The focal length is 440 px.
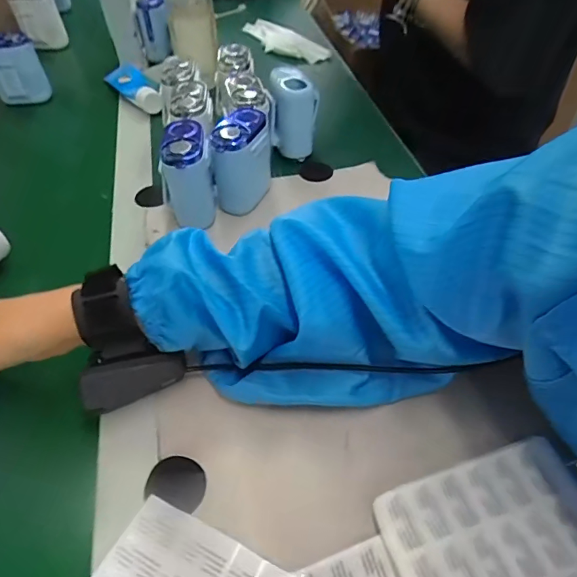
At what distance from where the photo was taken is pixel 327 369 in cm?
31.3

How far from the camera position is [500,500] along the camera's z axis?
26.3 cm

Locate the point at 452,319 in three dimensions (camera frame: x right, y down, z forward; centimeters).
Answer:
(9.4, 1.8, 25.4)

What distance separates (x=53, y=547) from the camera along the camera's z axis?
0.47 metres

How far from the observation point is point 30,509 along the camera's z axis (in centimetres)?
47.6

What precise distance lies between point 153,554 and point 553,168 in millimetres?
290

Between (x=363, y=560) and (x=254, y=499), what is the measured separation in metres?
0.07

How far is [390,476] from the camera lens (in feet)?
0.92

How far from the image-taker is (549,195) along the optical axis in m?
0.20

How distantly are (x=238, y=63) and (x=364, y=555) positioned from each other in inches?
19.34

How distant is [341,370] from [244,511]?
0.357 feet

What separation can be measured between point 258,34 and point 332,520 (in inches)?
30.86

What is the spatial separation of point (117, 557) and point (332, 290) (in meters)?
0.20

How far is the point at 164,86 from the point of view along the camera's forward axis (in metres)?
0.49

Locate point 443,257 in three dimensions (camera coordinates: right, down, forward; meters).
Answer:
(0.082, -0.017, 0.236)

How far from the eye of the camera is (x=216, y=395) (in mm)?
317

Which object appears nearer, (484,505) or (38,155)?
(484,505)

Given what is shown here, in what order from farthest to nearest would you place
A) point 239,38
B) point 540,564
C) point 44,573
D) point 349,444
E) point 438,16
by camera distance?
point 239,38, point 438,16, point 44,573, point 349,444, point 540,564

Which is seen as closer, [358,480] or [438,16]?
[358,480]

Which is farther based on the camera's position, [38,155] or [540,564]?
[38,155]

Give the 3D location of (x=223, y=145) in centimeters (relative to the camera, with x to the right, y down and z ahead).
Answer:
(-5.8, -12.8, 39.7)

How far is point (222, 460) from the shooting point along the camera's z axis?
28.8 centimetres

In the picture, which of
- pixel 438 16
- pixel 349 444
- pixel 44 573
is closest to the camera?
pixel 349 444
